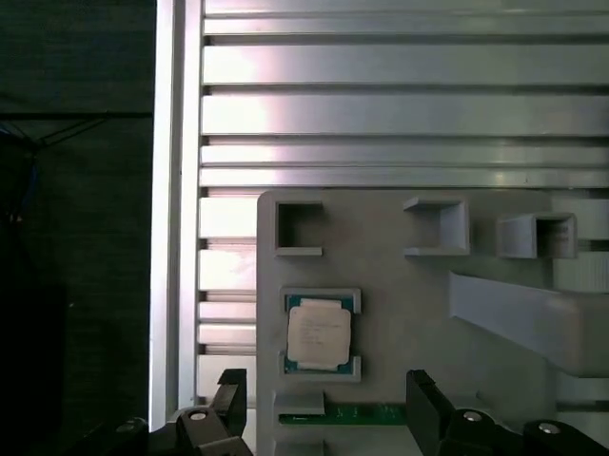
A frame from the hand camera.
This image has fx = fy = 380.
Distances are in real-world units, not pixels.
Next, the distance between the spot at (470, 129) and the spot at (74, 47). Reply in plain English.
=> approx 132.8 cm
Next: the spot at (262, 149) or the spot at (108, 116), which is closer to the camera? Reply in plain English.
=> the spot at (262, 149)
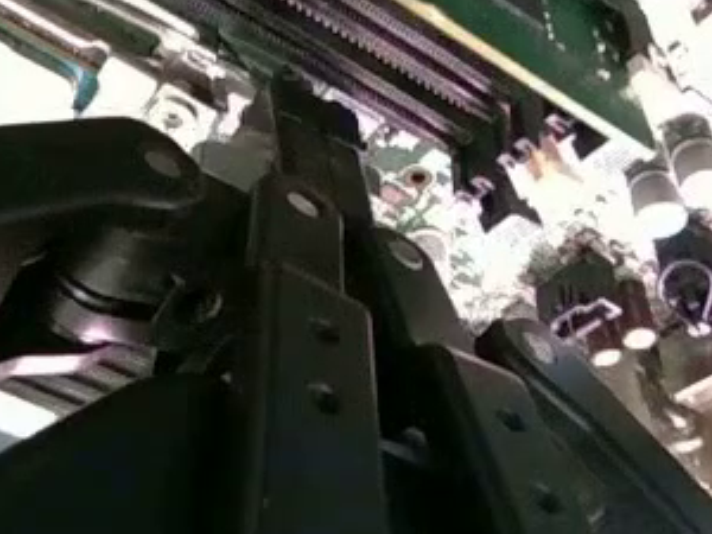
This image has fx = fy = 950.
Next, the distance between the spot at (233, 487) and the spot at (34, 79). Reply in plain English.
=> approx 9.8 cm
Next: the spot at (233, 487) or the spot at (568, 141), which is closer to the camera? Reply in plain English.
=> the spot at (233, 487)
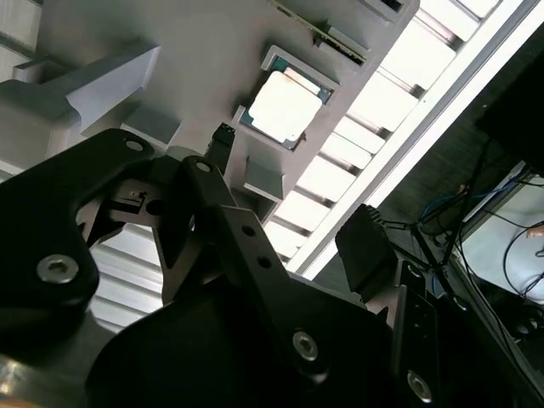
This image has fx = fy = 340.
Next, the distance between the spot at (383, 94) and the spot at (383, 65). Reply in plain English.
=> approx 2.2 cm
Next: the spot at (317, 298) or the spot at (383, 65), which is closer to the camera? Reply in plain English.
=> the spot at (317, 298)
